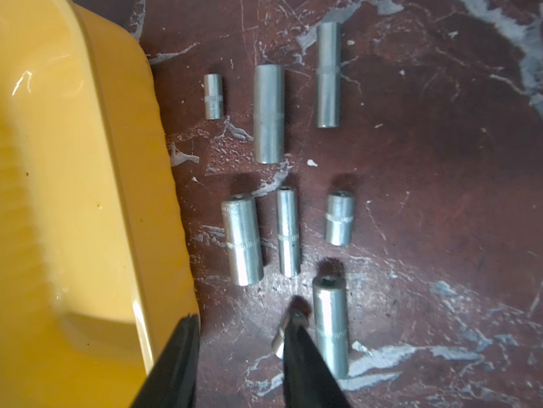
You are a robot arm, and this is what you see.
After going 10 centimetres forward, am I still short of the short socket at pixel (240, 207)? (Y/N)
N

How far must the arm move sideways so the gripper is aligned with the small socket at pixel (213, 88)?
That's 0.6 inches to the left.

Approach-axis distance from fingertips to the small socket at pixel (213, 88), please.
The small socket at pixel (213, 88) is 4.3 inches ahead.

